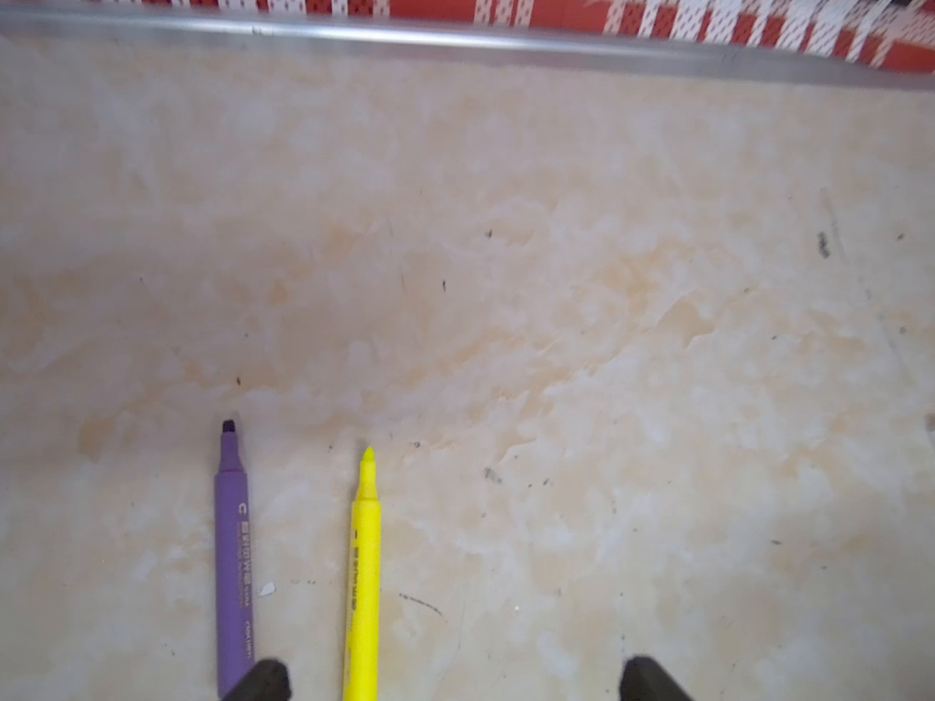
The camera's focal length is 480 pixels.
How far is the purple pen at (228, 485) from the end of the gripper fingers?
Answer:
Around 0.172 m
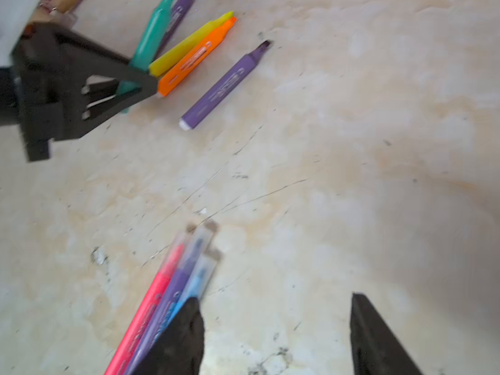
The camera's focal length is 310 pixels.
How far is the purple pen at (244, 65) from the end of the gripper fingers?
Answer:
Around 0.260 m
